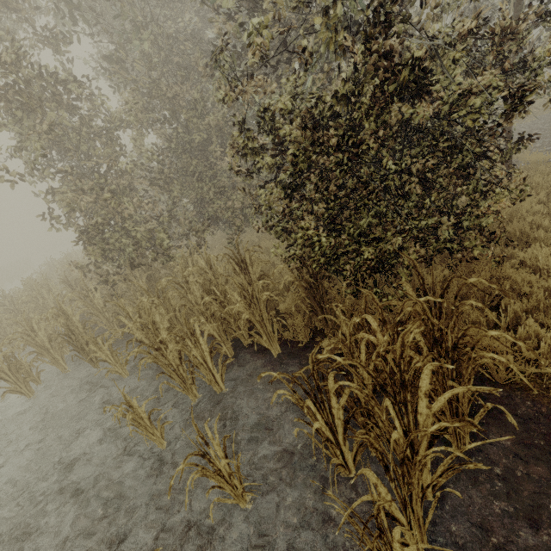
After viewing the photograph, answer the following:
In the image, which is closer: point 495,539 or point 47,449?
point 495,539

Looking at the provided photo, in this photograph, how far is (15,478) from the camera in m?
4.65

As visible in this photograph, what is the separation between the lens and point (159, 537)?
3078 mm

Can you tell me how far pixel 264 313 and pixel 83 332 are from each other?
4.95 meters

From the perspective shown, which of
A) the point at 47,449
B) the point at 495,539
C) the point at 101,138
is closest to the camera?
the point at 495,539

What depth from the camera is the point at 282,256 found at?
4699mm

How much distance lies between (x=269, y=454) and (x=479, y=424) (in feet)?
7.86

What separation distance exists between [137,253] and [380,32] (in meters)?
7.49

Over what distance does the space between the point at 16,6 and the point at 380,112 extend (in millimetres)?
8643

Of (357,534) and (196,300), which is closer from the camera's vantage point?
(357,534)

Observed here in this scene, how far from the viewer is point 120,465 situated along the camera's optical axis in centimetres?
412

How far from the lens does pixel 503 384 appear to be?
3.16 m

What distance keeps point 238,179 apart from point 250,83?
18.0 ft

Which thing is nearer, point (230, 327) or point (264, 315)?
point (264, 315)

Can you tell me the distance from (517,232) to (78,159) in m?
9.74

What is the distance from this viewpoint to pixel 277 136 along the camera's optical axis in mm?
3316

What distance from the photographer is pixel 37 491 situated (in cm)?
425

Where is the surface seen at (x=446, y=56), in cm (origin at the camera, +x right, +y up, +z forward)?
(178, 229, 288)

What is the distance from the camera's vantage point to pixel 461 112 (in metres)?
2.66

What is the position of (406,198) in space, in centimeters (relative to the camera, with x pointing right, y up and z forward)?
(167, 98, 350)

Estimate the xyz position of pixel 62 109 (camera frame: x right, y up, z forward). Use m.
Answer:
(-4.78, 3.72, 6.18)

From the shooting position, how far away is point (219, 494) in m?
3.25

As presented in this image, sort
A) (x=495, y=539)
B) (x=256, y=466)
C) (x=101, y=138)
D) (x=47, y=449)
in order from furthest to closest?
(x=101, y=138), (x=47, y=449), (x=256, y=466), (x=495, y=539)
